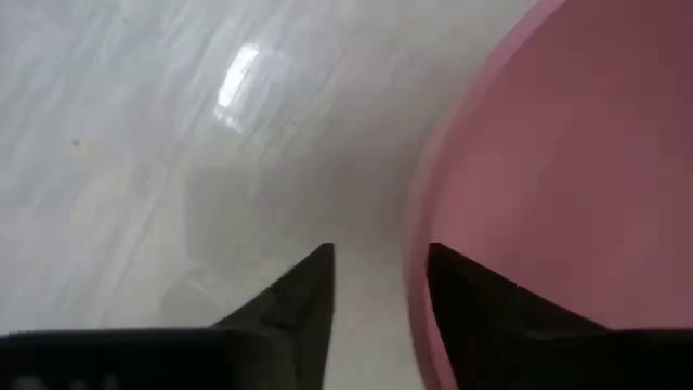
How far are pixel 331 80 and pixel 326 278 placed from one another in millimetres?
88

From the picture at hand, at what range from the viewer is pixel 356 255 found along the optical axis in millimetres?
157

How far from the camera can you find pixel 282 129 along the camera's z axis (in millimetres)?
142

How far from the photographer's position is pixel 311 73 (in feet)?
0.46

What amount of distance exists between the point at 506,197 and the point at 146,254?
0.14 meters

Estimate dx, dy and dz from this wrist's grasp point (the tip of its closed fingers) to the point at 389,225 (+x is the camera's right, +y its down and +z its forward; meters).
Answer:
(0.007, -0.007, 0.046)

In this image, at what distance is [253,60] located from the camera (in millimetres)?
135

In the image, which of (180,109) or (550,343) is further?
(180,109)

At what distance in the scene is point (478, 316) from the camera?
7.3cm

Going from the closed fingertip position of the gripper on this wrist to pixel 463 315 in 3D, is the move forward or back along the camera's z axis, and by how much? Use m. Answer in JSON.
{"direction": "back", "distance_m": 0.030}

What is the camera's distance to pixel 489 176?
125 mm

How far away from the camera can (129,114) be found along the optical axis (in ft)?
0.43

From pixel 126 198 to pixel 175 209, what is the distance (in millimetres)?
19

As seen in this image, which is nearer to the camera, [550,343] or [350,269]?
[550,343]

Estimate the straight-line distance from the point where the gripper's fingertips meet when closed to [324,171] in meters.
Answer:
0.05

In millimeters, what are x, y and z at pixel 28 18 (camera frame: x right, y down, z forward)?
(-113, -63, 123)

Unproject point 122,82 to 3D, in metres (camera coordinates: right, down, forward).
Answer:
(-0.086, -0.043, 0.131)

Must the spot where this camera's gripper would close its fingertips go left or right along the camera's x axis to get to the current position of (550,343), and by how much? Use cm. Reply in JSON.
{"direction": "right", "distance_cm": 1.9}

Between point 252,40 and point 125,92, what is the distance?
5.2 centimetres

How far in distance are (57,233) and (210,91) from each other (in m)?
0.08

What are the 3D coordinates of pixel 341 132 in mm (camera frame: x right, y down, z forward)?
(-3, -27, 145)

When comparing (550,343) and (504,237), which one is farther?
(504,237)

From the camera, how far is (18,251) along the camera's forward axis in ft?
0.45

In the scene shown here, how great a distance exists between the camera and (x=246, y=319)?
0.200ft

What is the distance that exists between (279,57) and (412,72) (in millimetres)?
54
